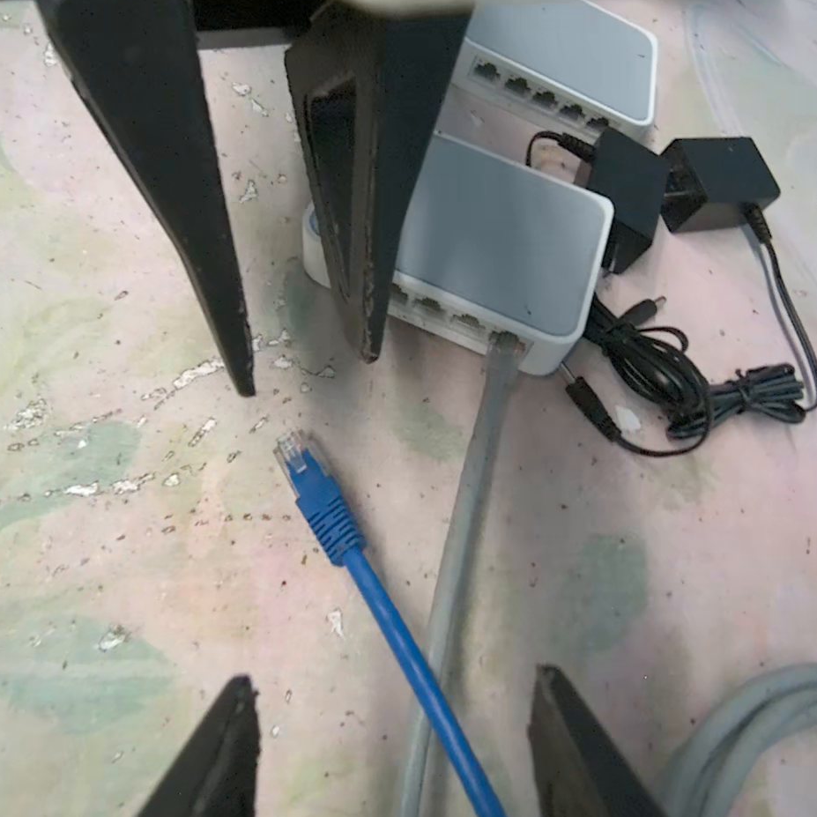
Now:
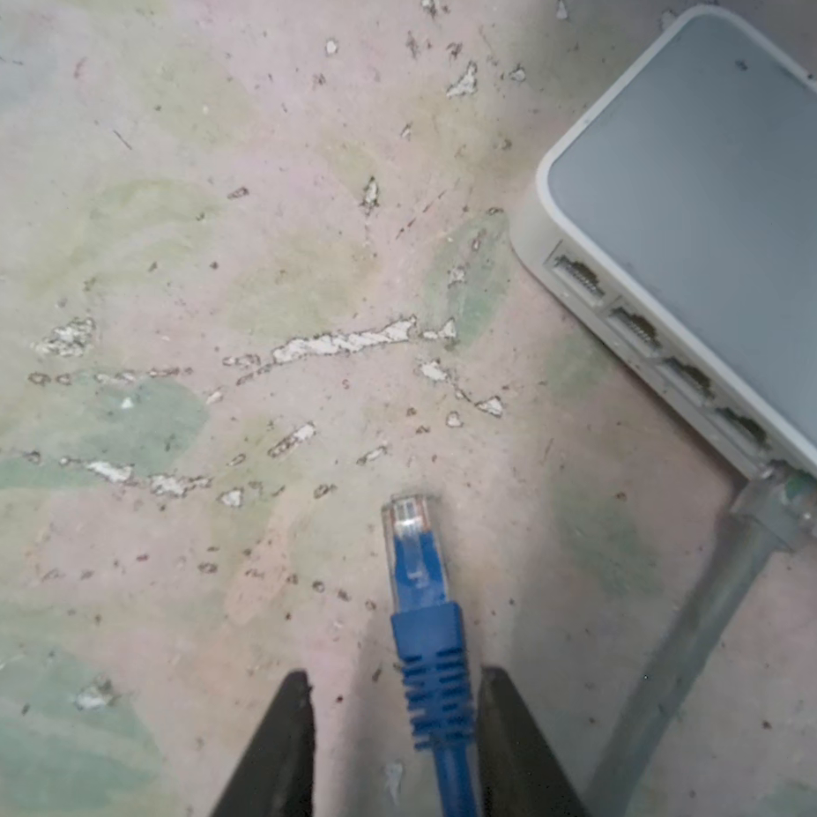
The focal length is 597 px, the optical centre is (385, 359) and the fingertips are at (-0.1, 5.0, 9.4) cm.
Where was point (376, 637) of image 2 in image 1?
[296, 536]
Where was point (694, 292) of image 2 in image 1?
[420, 259]
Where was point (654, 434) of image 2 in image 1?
[434, 358]
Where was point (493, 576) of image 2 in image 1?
[362, 473]
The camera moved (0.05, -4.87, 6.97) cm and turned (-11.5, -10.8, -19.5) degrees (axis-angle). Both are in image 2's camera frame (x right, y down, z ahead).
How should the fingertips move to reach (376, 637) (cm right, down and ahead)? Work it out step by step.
Same point in image 1: (296, 536)
Lens distortion: small
Without the rotation = (296, 536) rotated by (11.5, 10.8, 19.5) degrees = (377, 392)
Parallax in y = 392 - 637 = -245 px
Pixels from centre = 392 - 359 = 33 px
Depth = (focal length × move down - pixels from centre × move ahead) / parallax = (597 × (-4.87) - 33 × 6.97) / (-245) = (-2907.39 - 230.01) / (-245) = -3137.4 / (-245) = 12.8 cm
Right of the camera ≈ -0.2 cm
Down from the camera ≈ 5.6 cm
Offset = (right, down, depth) - fingertips = (-0.2, 5.6, 12.8) - (-0.1, 5.0, 9.4) = (-0.1, 0.6, 3.4) cm
Is that point where the fingertips would close? no
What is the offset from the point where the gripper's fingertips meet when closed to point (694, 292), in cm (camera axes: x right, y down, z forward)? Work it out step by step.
Same point in image 1: (420, 259)
Lens distortion: small
Without the rotation = (420, 259) rotated by (11.5, 10.8, 19.5) degrees = (595, 165)
Parallax in y = 165 - 292 = -127 px
Pixels from centre = 165 - 359 = -194 px
Depth = (focal length × move down - pixels from centre × move ahead) / parallax = (597 × (-4.87) - (-194) × 6.97) / (-127) = (-2907.39 - (-1352.18)) / (-127) = -1555.21 / (-127) = 12.2 cm
Right of the camera = (x - centre x) × depth / focal length = (694 - 385) × 12.2 / 597 = 6.3 cm
Down from the camera = (y - centre y) × depth / focal length = (292 - 359) × 12.2 / 597 = -1.4 cm
Offset = (right, down, depth) - fingertips = (6.3, -1.4, 12.2) - (-0.1, 5.0, 9.4) = (6.4, -6.4, 2.8) cm
Is that point where the fingertips would close? no
